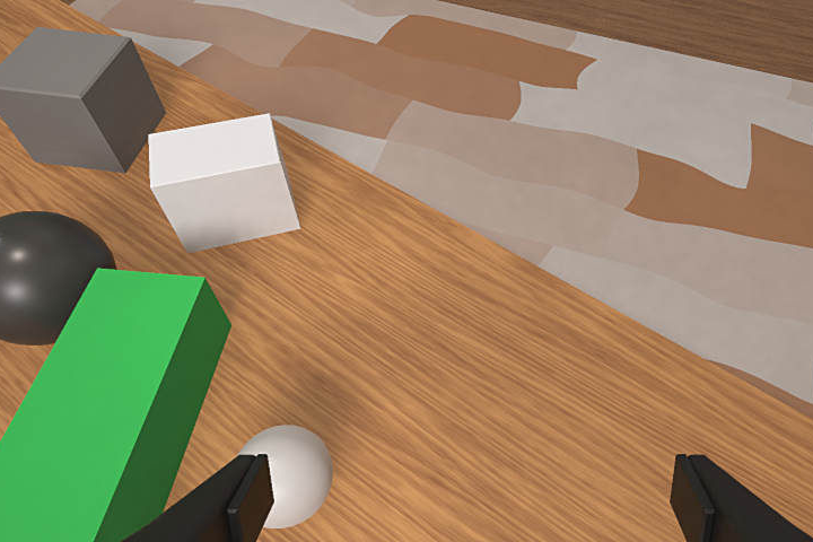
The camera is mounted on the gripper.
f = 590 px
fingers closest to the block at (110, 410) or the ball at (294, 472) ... the ball
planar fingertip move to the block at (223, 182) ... 11 cm left, then 3 cm up
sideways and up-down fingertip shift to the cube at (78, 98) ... 19 cm left, then 7 cm up
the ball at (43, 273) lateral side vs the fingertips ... left
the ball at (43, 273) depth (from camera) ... 23 cm
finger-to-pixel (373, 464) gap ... 12 cm
